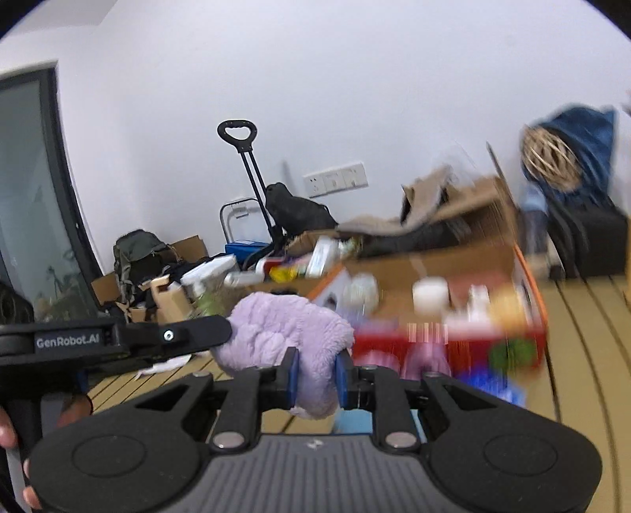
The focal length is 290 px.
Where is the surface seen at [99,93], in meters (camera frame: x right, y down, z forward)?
(-1.480, -1.309, 1.255)

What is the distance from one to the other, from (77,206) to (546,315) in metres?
2.129

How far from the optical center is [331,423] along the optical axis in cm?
29.4

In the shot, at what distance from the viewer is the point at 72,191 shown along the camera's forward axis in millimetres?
1298

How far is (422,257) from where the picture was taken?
47.3cm

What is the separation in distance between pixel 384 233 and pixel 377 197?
0.472 m

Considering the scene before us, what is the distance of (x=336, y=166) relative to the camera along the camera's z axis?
3.393 ft

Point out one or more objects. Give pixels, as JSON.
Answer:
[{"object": "wood floor", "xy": [583, 315]}]

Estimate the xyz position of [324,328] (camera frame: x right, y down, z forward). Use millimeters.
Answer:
(4, 22, 150)

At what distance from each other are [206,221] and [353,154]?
2.815ft

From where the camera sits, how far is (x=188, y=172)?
4.416ft

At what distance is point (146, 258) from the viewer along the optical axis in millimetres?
1412

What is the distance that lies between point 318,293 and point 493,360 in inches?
11.23

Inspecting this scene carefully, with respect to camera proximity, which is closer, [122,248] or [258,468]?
[258,468]

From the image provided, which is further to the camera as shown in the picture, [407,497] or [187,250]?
[187,250]

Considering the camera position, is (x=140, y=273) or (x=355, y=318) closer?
(x=355, y=318)

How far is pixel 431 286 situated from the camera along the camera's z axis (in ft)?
1.429

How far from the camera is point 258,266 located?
656mm
